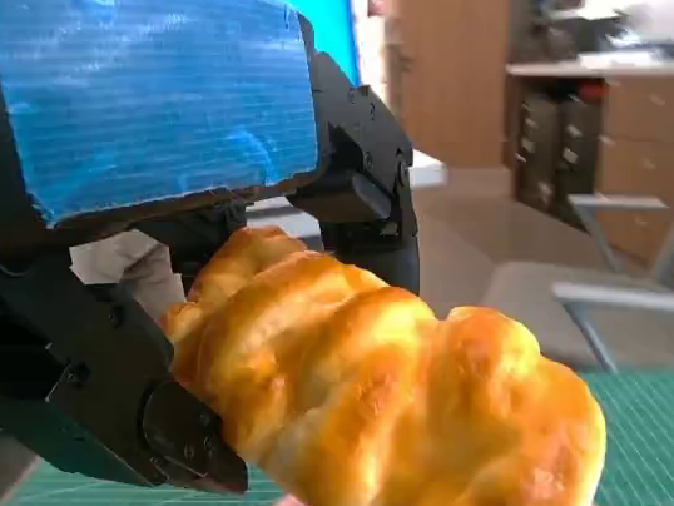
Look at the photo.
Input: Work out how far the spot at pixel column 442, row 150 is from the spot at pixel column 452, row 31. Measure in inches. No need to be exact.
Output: 35 inches.
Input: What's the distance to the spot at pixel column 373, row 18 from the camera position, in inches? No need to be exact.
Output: 156 inches.
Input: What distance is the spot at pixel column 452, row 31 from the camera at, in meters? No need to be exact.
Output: 3.74 meters.
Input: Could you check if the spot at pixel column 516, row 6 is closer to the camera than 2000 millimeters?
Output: No.
